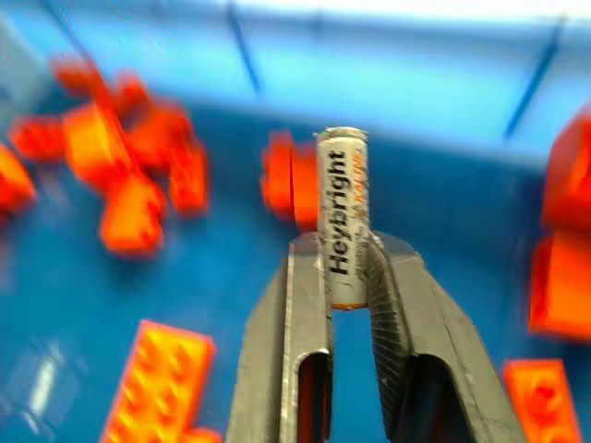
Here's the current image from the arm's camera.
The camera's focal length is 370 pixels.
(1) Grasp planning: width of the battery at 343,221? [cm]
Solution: 1.3
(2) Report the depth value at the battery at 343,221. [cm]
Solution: 9.7
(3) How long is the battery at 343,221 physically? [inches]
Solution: 2.1
